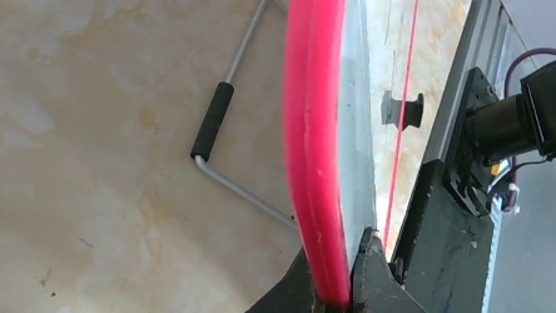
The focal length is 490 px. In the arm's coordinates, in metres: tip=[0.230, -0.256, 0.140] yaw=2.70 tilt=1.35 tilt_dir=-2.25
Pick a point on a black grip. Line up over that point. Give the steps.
Black grip: pixel (218, 109)
Spot straight below the gripper: (147, 295)
Offset right in the image ≈ 0.026 m
Offset up in the image ≈ 0.112 m
Image right, in the arm's axes = (cos(yaw), sin(yaw)) = (cos(2.70), sin(2.70)) = (-0.904, 0.427)
Image up, in the arm's axes = (-sin(yaw), cos(yaw)) = (-0.427, -0.904)
Move = offset right × image right + offset up × image up = 0.026 × (-0.904, 0.427) + 0.112 × (-0.427, -0.904) = (-0.071, -0.090) m
New position = tip + move = (0.230, -0.256) + (-0.071, -0.090) = (0.159, -0.346) m
Length of the move = √((-0.071)² + (-0.090)²) = 0.115 m
Already lined up (within 0.02 m)? 0.115 ≥ 0.02, so no
